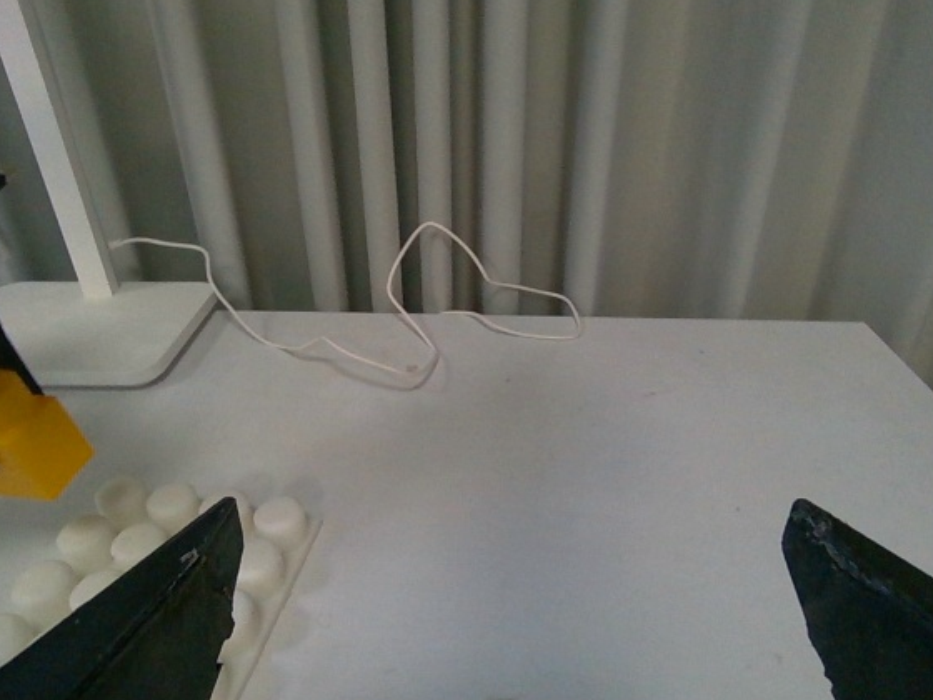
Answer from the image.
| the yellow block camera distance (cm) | 27.5 |
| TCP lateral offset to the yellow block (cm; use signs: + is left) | 18.4 |
